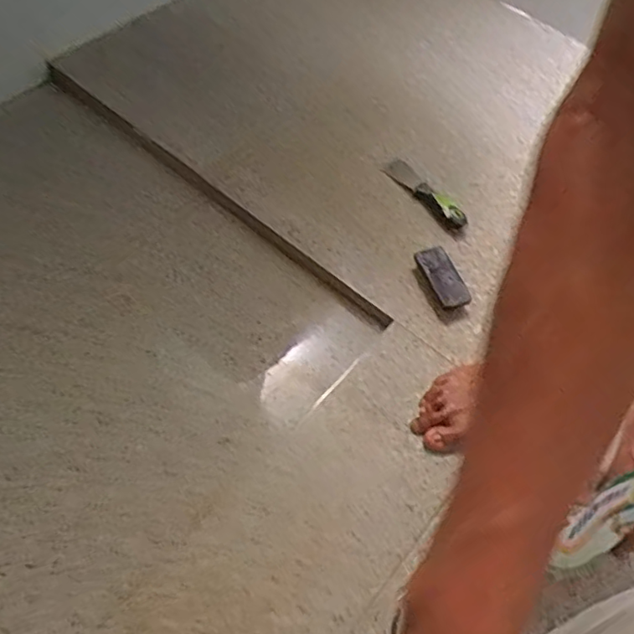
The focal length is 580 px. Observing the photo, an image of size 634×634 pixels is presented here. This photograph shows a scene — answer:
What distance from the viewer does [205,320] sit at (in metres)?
0.848

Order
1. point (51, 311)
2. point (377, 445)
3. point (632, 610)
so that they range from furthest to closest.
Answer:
point (51, 311) → point (377, 445) → point (632, 610)

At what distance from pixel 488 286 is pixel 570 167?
2.229 feet

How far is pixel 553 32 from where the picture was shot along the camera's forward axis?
4.299 ft

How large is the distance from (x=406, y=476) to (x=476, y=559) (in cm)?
50.3

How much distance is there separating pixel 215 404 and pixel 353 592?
0.953ft

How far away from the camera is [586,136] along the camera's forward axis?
0.753 ft

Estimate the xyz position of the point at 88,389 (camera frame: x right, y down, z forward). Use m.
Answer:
(-0.304, 0.097, 0.777)

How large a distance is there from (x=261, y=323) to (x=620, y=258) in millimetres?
662

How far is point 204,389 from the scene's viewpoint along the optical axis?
791mm

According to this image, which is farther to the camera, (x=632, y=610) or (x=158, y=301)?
(x=158, y=301)

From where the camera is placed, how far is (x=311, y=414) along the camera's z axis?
769 mm

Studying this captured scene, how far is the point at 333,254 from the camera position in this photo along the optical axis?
0.905 m

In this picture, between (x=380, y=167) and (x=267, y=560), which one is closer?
(x=267, y=560)

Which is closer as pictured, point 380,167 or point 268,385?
point 268,385

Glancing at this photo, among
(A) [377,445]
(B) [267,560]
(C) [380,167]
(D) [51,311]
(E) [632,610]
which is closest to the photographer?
(E) [632,610]

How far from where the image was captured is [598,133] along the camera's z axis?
0.228 m

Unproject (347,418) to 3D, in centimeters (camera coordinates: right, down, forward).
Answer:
(3.9, 13.1, 75.3)

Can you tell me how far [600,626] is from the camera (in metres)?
0.299

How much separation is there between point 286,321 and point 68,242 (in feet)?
1.140

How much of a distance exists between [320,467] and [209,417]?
0.538 feet

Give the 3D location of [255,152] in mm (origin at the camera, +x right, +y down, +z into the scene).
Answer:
(-112, -302, 1069)

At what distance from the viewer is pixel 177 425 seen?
76.2cm
